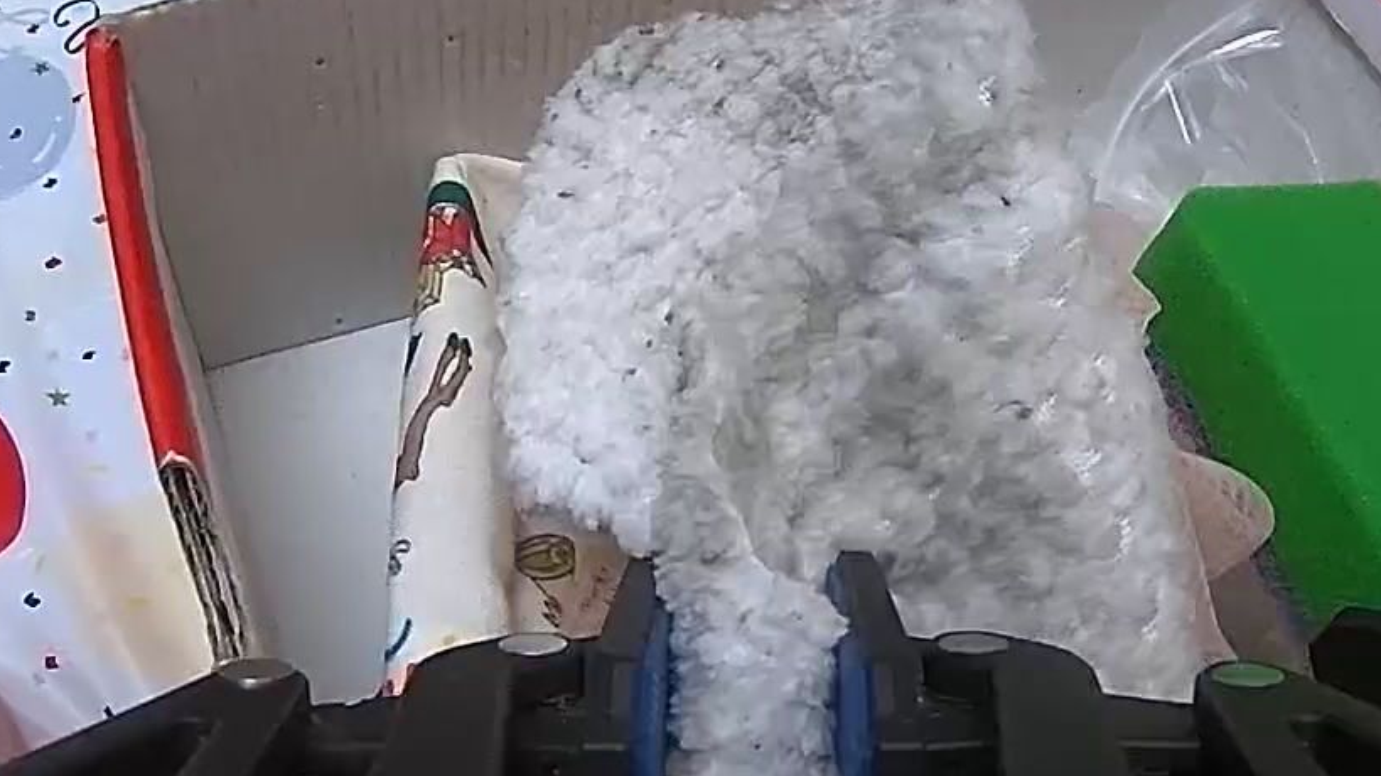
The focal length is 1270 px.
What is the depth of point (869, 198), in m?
0.147
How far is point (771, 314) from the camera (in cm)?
14.4
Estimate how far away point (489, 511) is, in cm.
19.5
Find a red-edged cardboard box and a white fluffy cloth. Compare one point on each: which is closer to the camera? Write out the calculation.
Red-edged cardboard box: at (494, 0), depth ≈ 22.9 cm
White fluffy cloth: at (813, 307), depth ≈ 14.4 cm
Depths: 14.4 < 22.9
Closer to the camera: white fluffy cloth
